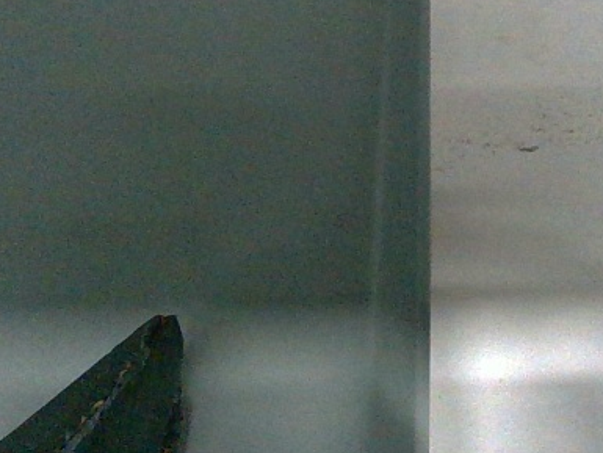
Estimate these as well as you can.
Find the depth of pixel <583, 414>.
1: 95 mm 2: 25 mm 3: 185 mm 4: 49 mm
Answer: 1: 95 mm
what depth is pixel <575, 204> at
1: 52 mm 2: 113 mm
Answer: 2: 113 mm
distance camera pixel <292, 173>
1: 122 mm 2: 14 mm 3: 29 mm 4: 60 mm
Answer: 1: 122 mm
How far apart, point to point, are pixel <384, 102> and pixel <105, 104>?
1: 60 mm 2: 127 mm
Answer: 1: 60 mm
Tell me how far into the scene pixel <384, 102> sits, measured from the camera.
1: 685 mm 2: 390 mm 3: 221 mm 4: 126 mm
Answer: 4: 126 mm
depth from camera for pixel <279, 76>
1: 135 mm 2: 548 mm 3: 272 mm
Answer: 1: 135 mm
